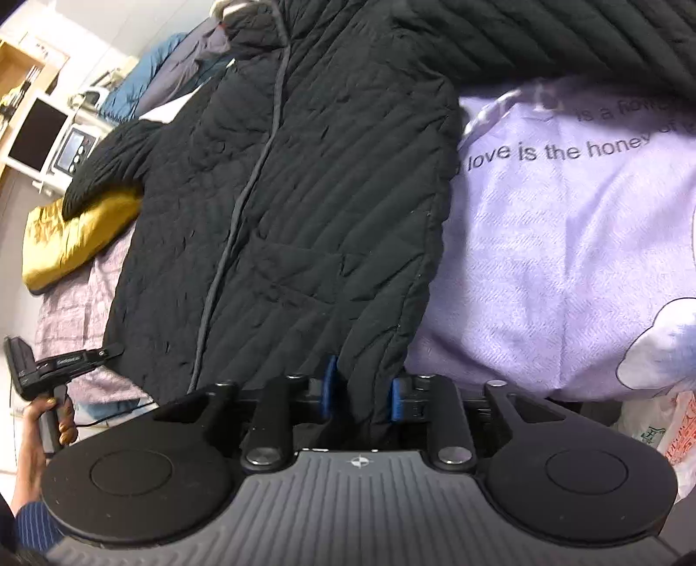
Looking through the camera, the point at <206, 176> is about thirty-three centimetres away.
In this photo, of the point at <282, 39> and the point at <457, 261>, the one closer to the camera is the point at <457, 261>.
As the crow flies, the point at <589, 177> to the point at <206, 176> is thirty-seven centimetres.
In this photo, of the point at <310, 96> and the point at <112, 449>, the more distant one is the point at <310, 96>.
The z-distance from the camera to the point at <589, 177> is fourteen centimetres.
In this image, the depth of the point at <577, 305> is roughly thirteen centimetres.
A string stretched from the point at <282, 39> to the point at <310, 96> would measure eleven centimetres.
